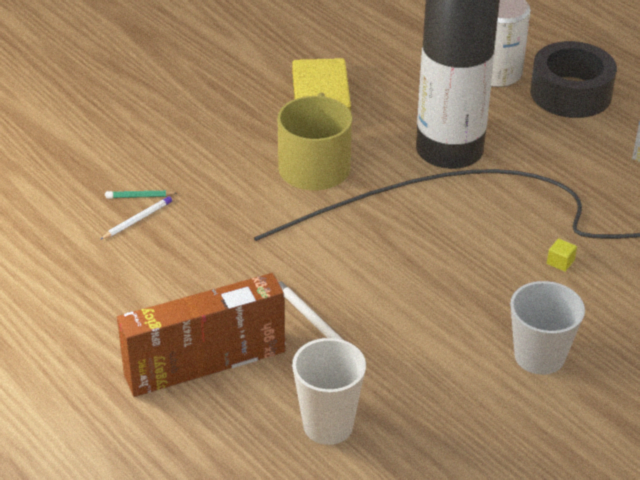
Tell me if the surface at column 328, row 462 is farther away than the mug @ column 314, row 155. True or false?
false
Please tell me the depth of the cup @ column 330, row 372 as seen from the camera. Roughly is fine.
Seen from the camera, the cup @ column 330, row 372 lies at a depth of 1.5 meters.
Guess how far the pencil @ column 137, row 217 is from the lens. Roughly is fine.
Along the camera's viewing axis, the pencil @ column 137, row 217 is 1.7 meters out.
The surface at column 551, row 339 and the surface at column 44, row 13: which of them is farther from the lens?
When the surface at column 551, row 339 and the surface at column 44, row 13 are compared by camera distance, the farther is the surface at column 44, row 13.
